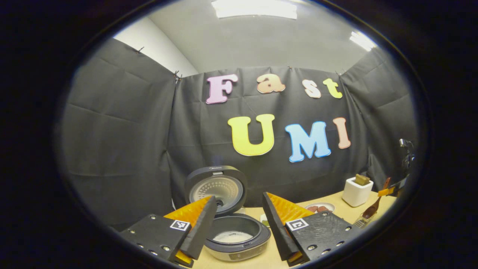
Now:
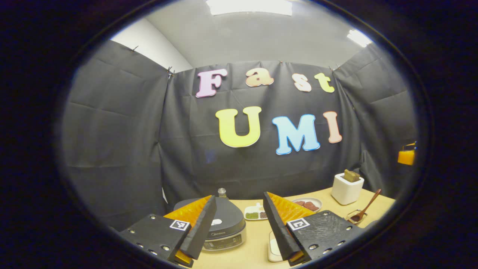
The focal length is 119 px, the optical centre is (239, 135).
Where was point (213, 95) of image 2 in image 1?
[224, 101]
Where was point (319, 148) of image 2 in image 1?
[330, 154]
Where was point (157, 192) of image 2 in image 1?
[166, 203]
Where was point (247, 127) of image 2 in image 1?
[261, 135]
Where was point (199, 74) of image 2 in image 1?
[208, 79]
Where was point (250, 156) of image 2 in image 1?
[263, 164]
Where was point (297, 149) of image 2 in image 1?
[309, 156]
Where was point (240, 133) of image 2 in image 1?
[254, 141]
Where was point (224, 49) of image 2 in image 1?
[230, 54]
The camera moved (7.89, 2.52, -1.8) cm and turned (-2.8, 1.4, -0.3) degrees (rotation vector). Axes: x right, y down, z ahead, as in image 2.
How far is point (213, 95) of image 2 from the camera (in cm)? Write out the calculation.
Match in image 1: (224, 101)
Lens distortion: too large to triangulate
Depth by eye: about 97.5 cm
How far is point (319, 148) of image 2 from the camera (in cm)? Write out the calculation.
Match in image 1: (330, 154)
Lens distortion: too large to triangulate
Depth by eye: about 81.8 cm
